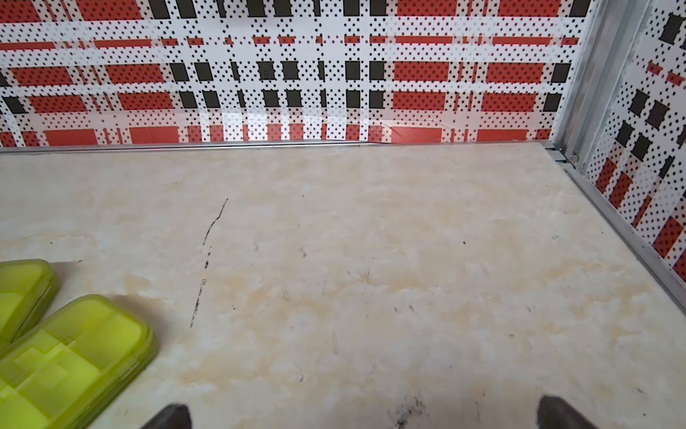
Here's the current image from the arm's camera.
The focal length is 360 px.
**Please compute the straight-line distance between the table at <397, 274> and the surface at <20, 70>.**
20.8 in

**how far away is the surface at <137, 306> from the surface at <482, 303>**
9.9 in

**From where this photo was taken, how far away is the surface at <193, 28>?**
17.3 in

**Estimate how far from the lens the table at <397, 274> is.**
11.1 in

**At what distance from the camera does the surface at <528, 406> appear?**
7.8 in

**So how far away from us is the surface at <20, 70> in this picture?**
18.5 in

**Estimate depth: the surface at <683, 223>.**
12.7 in

